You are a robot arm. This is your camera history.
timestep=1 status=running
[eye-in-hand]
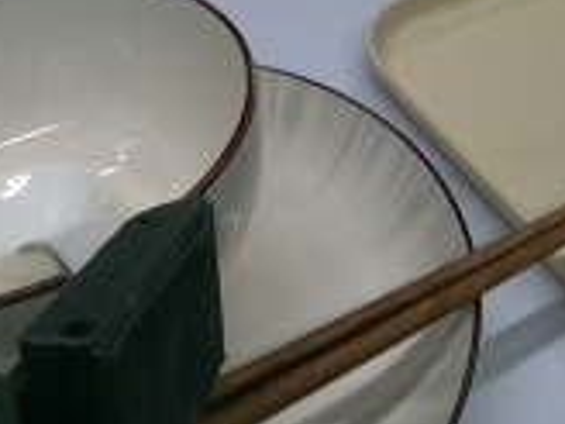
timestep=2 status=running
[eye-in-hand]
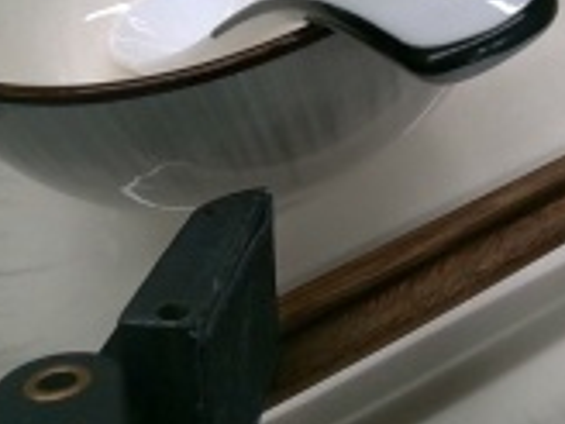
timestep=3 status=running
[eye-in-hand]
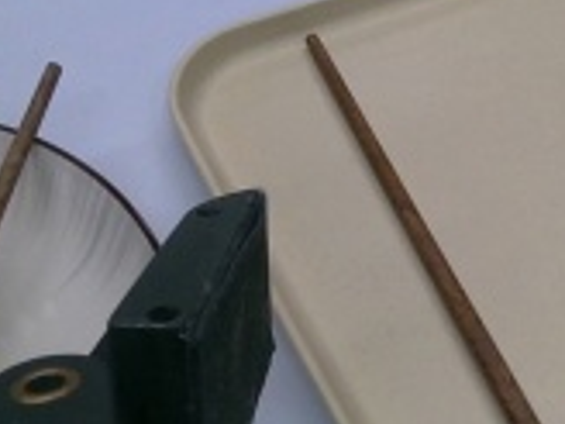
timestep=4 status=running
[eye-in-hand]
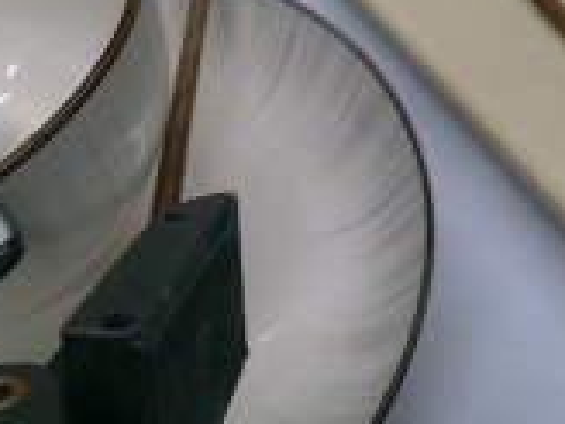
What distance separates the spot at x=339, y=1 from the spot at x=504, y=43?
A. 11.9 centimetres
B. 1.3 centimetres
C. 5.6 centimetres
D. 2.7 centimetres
C. 5.6 centimetres
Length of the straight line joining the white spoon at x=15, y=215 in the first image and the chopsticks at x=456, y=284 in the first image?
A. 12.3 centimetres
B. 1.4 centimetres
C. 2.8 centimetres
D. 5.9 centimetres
A. 12.3 centimetres
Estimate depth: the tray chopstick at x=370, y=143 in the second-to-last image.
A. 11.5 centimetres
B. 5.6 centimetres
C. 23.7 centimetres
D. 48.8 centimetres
C. 23.7 centimetres
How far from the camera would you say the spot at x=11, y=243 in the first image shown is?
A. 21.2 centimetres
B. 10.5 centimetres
A. 21.2 centimetres
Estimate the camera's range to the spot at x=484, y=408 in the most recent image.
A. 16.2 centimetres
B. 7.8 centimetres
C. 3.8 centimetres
A. 16.2 centimetres
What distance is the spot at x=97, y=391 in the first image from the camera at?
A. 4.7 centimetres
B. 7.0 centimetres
B. 7.0 centimetres
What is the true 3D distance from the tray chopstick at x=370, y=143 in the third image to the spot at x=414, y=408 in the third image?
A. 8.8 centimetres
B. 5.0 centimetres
A. 8.8 centimetres
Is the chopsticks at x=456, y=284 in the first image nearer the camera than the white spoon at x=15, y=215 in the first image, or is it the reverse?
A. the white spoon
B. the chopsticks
B. the chopsticks
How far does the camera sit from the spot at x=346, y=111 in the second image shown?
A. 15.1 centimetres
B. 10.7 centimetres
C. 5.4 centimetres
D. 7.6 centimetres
B. 10.7 centimetres
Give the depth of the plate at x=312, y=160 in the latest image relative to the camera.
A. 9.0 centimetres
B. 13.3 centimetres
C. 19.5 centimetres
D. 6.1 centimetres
C. 19.5 centimetres
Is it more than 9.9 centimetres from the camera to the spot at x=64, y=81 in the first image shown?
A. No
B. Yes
B. Yes
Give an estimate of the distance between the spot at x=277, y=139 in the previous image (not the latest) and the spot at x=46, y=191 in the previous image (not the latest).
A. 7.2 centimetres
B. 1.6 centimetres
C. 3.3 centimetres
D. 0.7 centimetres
A. 7.2 centimetres
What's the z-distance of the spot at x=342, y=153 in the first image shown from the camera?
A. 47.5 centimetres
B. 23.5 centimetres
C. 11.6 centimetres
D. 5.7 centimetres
B. 23.5 centimetres
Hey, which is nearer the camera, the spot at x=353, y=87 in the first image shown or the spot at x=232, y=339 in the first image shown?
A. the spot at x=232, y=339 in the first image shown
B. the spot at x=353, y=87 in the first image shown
A. the spot at x=232, y=339 in the first image shown
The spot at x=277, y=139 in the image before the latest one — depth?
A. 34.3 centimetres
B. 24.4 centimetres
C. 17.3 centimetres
B. 24.4 centimetres
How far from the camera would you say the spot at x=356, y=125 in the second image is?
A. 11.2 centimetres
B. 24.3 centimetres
A. 11.2 centimetres
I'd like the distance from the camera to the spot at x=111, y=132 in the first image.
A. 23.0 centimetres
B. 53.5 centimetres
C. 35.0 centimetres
A. 23.0 centimetres
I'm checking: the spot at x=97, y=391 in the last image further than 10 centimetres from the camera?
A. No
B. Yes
A. No
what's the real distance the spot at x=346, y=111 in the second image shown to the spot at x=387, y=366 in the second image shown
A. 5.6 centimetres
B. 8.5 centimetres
A. 5.6 centimetres
